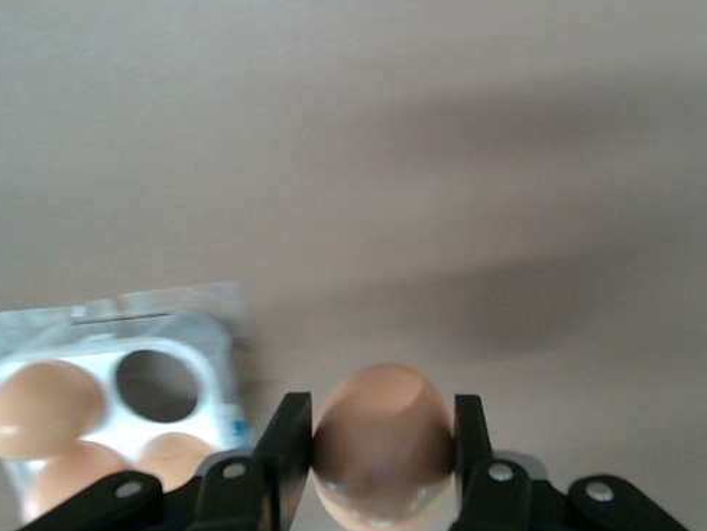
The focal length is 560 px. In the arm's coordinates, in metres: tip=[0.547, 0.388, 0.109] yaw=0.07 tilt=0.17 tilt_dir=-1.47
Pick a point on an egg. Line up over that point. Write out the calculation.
Egg: at (383, 430)
Spot straight below the gripper: (384, 426)
Offset right in the image ≈ 0.001 m
Offset up in the image ≈ 0.009 m
Image right, in the arm's axes = (cos(yaw), sin(yaw)) = (cos(0.07), sin(0.07)) = (0.998, 0.070)
Image up, in the arm's axes = (-sin(yaw), cos(yaw)) = (-0.070, 0.998)
Move = offset right × image right + offset up × image up = 0.001 × (0.998, 0.070) + 0.009 × (-0.070, 0.998) = (0.000, 0.009) m
New position = tip + move = (0.547, 0.388) + (0.000, 0.009) = (0.547, 0.397) m
Length of the move = √(0.000² + 0.009²) = 0.009 m
Lined up to begin with (within 0.02 m)? 0.009 < 0.02, so yes
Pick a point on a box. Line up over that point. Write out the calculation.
Box: at (226, 372)
Spot straight below the gripper: (384, 426)
Offset right in the image ≈ -0.082 m
Offset up in the image ≈ -0.040 m (as if seen from straight overhead; perspective puts the point's pixel above the landing spot)
Image right, in the arm's axes = (cos(yaw), sin(yaw)) = (cos(0.07), sin(0.07)) = (0.998, 0.070)
Image up, in the arm's axes = (-sin(yaw), cos(yaw)) = (-0.070, 0.998)
Move = offset right × image right + offset up × image up = -0.082 × (0.998, 0.070) + (-0.040) × (-0.070, 0.998) = (-0.079, -0.046) m
New position = tip + move = (0.547, 0.388) + (-0.079, -0.046) = (0.468, 0.342) m
Length of the move = √((-0.079)² + (-0.046)²) = 0.091 m
Lined up to begin with (within 0.02 m)? 0.091 ≥ 0.02, so no
